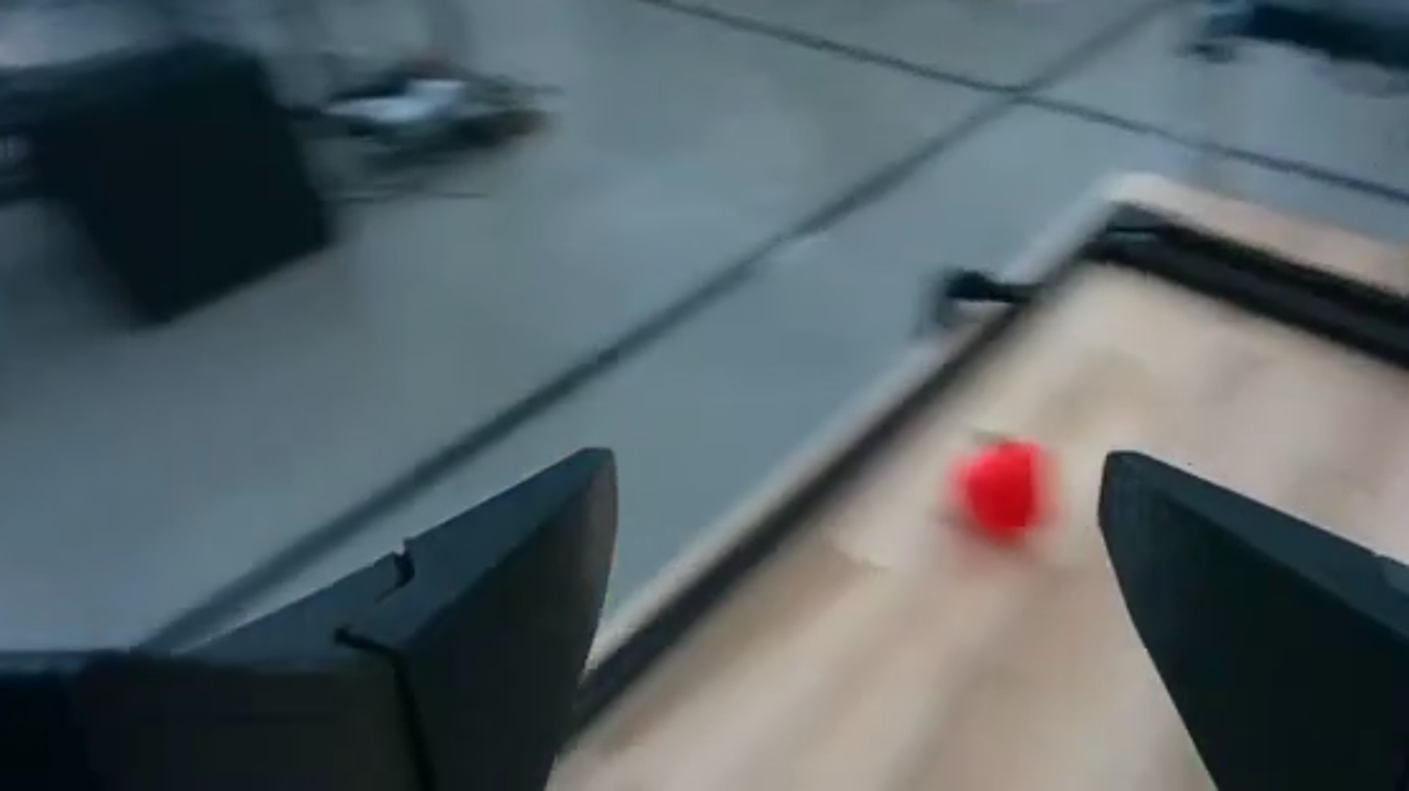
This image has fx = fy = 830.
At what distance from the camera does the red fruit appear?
Approx. 47.7 cm.
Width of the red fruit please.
Approx. 4.7 cm.
